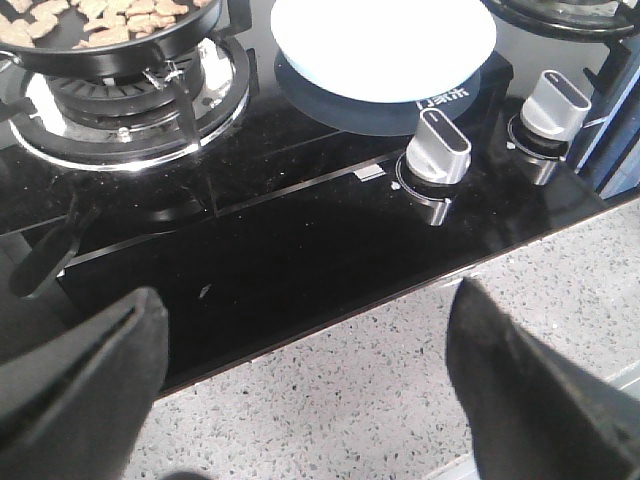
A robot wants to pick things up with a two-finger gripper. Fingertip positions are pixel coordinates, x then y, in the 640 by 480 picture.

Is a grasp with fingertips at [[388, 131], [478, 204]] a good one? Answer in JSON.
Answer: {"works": true}

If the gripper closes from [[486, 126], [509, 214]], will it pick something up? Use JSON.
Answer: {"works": false, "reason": "misses"}

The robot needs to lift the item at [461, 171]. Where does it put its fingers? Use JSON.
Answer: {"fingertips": [[404, 128], [457, 205]]}

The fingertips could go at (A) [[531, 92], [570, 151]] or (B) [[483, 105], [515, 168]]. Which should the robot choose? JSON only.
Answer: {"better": "A", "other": "misses"}

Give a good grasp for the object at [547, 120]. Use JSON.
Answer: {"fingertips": [[511, 107], [587, 130]]}

